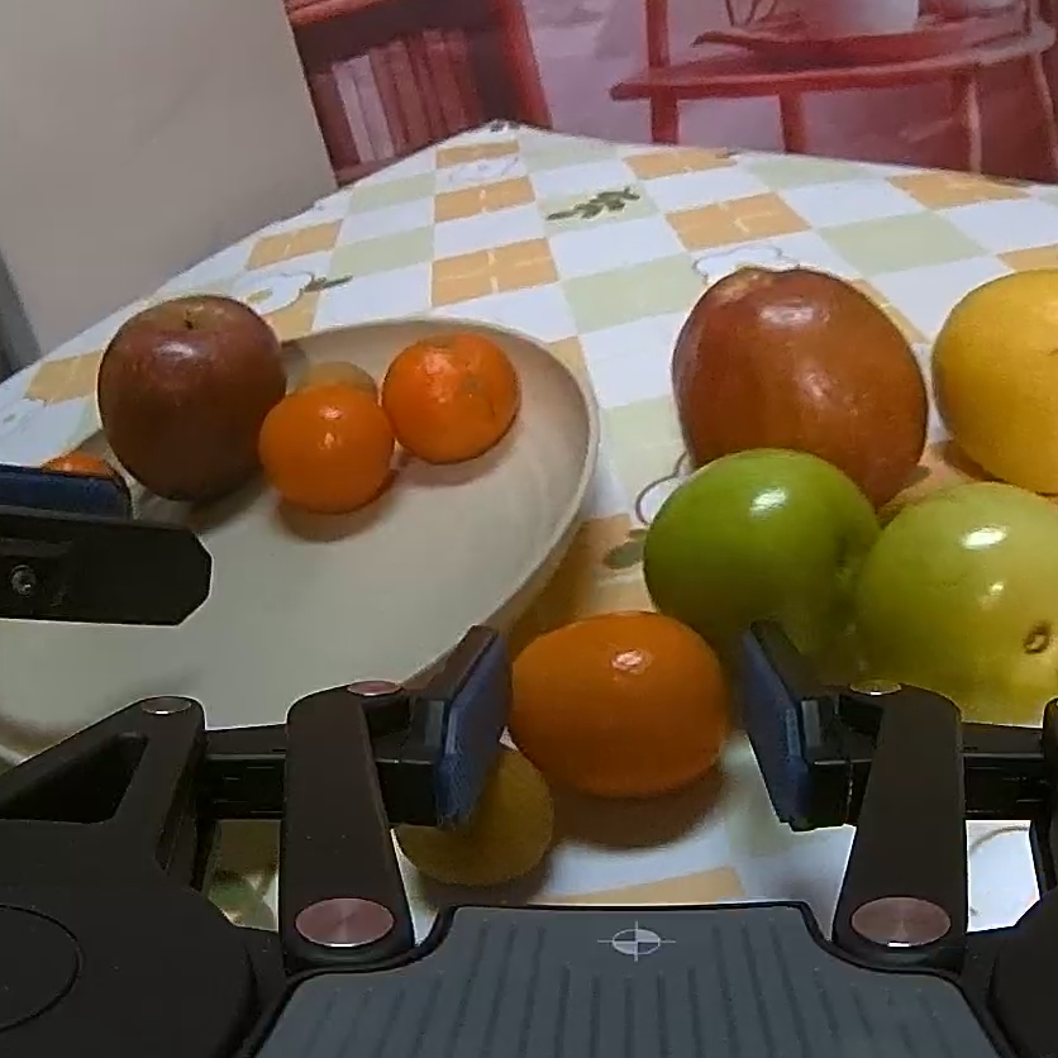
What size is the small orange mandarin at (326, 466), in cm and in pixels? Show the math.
Actual size ≈ 3.6 cm
Opposite edges: (326, 385), (326, 513)
Apparent size = 513 - 385 = 128 px
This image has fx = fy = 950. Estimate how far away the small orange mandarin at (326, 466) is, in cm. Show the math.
Depth = focal length · actual size / apparent size = 950 · 3.6 / 128 = 26.7 cm
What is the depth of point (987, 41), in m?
0.85
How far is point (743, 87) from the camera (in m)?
0.86
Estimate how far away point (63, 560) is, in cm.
14.0
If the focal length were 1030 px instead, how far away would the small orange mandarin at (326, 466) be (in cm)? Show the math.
Depth = focal length · actual size / apparent size = 1030 · 3.6 / 128 = 29.0 cm
